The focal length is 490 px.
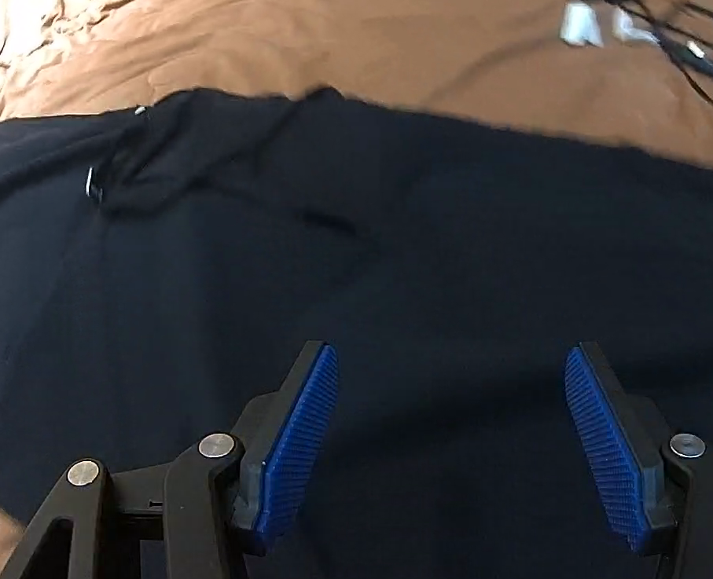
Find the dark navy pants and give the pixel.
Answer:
[426,233]

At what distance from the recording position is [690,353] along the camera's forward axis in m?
0.192

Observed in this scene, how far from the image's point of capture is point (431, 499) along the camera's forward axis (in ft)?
0.589

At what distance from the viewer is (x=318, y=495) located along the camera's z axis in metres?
0.186

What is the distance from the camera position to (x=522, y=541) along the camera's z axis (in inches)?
6.44

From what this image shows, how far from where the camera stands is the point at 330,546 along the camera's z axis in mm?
175

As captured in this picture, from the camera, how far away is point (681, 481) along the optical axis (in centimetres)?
5.7

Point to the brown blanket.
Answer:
[376,12]

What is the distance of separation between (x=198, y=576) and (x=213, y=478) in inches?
0.75

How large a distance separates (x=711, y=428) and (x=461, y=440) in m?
0.111

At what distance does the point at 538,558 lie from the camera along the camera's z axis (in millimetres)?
158

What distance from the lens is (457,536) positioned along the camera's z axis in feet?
0.555

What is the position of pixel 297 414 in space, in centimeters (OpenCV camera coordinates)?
(-1.1, 2.3, 8.9)

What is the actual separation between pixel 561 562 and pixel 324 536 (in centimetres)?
9.0

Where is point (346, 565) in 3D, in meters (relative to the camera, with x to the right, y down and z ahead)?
(-0.008, 0.106, 0.170)
